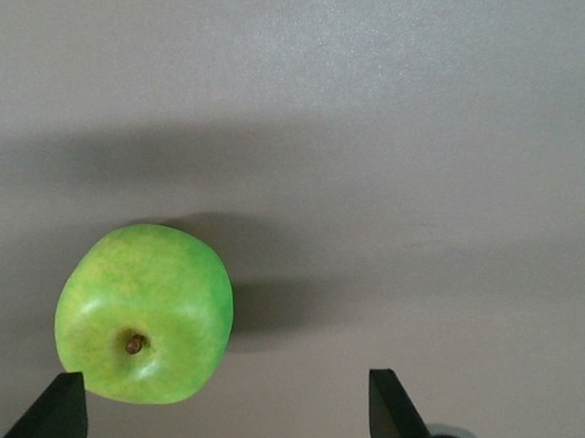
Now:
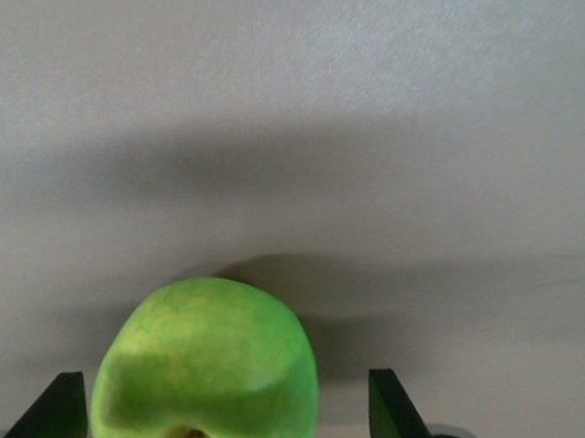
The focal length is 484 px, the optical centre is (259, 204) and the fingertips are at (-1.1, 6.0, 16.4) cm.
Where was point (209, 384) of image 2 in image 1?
[152, 295]
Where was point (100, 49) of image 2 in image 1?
[71, 36]
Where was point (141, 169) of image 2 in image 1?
[95, 154]
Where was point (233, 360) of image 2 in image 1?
[171, 279]
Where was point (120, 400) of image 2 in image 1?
[82, 306]
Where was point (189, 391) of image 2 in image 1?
[137, 299]
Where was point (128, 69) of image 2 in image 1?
[95, 54]
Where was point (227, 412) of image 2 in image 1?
[164, 315]
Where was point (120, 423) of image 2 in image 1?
[81, 325]
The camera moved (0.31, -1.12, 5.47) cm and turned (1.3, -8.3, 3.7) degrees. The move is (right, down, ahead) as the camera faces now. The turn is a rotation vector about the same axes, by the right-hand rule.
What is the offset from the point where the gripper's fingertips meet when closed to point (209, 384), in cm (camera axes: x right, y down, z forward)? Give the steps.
In image 1: (152, 295)
Lens distortion: small
With the camera's turn undone = (152, 295) rotated by (-1.3, 8.3, -3.7) degrees = (230, 309)
Disparity in y = 309 - 384 = -75 px
Pixels from centre = 309 - 204 = 105 px
Depth = (focal length * move down - pixels from centre * move ahead) / disparity = (484 * (-1.12) - 105 * 5.47) / (-75) = (-542.08 - 574.35) / (-75) = -1116.43 / (-75) = 14.9 cm
Right of the camera = (x - centre x) * depth / focal length = (209 - 259) * 14.9 / 484 = -1.5 cm
Down from the camera = (y - centre y) * depth / focal length = (384 - 204) * 14.9 / 484 = 5.5 cm
Offset = (right, down, depth) - fingertips = (-1.5, 5.5, 14.9) - (-1.1, 6.0, 16.4) = (-0.4, -0.5, -1.5) cm
Is that point where the fingertips would close? yes
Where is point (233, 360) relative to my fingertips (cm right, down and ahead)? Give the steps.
In image 1: (171, 279)
Lens distortion: small
With the camera's turn undone = (171, 279) rotated by (-1.3, 8.3, -3.7) degrees = (247, 292)
Disparity in y = 292 - 360 = -68 px
Pixels from centre = 292 - 204 = 88 px
Depth = (focal length * move down - pixels from centre * move ahead) / disparity = (484 * (-1.12) - 88 * 5.47) / (-68) = (-542.08 - 481.36) / (-68) = -1023.44 / (-68) = 15.1 cm
Right of the camera = (x - centre x) * depth / focal length = (233 - 259) * 15.1 / 484 = -0.8 cm
Down from the camera = (y - centre y) * depth / focal length = (360 - 204) * 15.1 / 484 = 4.9 cm
Offset = (right, down, depth) - fingertips = (-0.8, 4.9, 15.1) - (-1.1, 6.0, 16.4) = (0.3, -1.1, -1.3) cm
Is that point where the fingertips would close? maybe
